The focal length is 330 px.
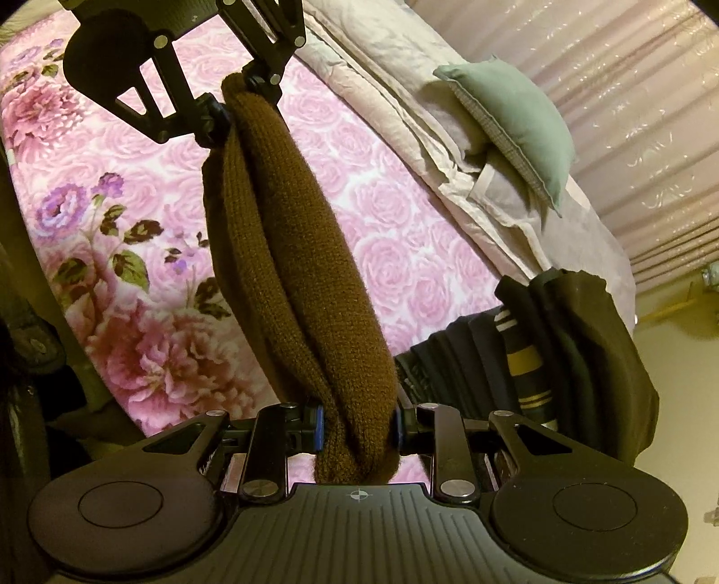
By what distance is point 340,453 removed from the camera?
10.1cm

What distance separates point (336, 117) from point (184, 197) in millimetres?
448

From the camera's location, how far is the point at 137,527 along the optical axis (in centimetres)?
3.9

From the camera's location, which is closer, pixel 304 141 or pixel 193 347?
pixel 193 347

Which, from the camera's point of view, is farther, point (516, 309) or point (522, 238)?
point (522, 238)

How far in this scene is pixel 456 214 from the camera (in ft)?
2.522

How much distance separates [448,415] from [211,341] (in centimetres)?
43.2

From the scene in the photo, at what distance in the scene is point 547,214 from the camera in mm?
736

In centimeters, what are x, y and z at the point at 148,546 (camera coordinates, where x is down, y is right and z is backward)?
(3.9, -3.4, -3.5)

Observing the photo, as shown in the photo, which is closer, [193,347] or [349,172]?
[193,347]

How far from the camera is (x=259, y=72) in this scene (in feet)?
0.362

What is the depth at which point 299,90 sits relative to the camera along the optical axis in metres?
0.706

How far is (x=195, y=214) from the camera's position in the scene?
48.9 cm

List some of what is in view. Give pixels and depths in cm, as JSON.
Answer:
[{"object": "brown knit garment", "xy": [292, 252], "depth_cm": 9.8}]

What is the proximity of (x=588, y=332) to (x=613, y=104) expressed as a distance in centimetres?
171.5

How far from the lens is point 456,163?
73.1 cm

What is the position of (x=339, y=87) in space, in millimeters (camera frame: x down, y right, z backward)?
(-576, -56, -739)

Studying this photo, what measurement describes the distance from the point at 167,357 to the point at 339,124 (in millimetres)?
647
